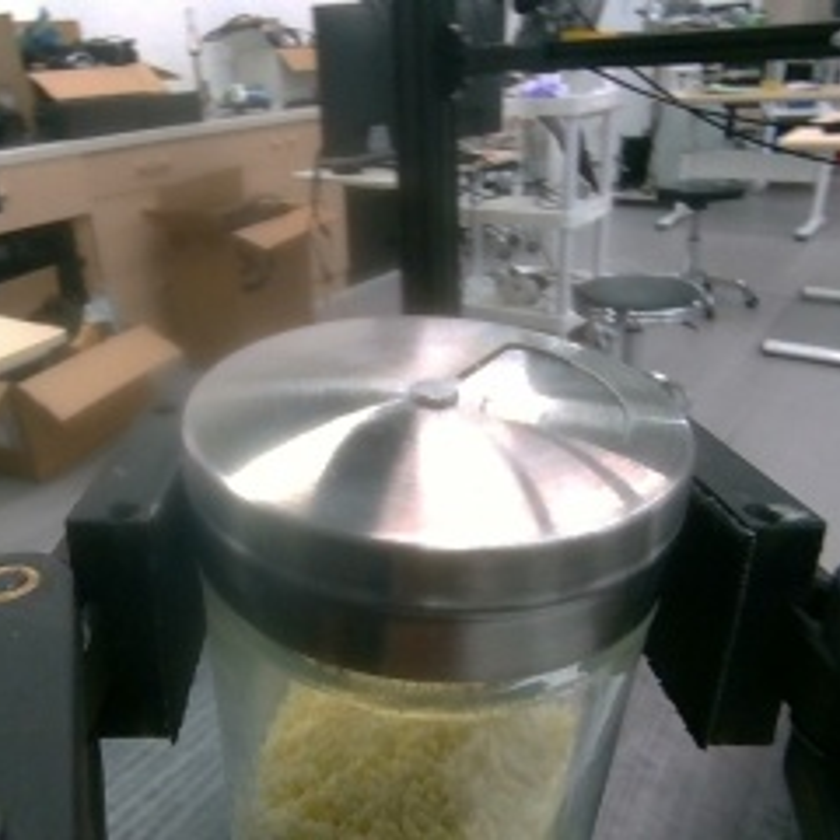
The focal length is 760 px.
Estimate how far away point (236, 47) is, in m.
3.306
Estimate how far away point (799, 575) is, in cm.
7.3
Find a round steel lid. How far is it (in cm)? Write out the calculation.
Position in the image: (439, 463)
Edges: (190, 498), (684, 498)
Span in pixels = 684 - 190 = 494 px
Real span ≈ 4.7 cm
Depth = focal length * real span / span in pixels = 760 * 4.7 / 494 = 7.2 cm
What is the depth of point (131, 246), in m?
2.623
